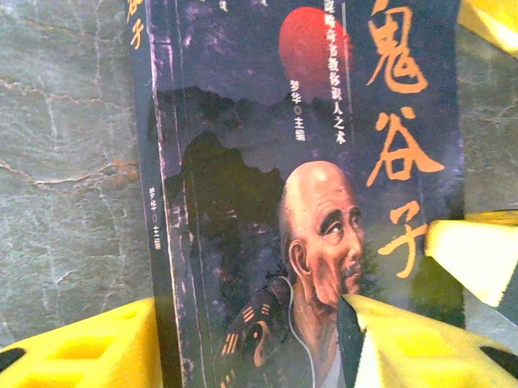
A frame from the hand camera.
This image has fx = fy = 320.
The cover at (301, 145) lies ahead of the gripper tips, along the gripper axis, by 3.5 cm.
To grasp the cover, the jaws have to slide right.
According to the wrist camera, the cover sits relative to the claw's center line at 4.0 cm up.
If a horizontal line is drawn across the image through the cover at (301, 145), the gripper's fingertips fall below it.
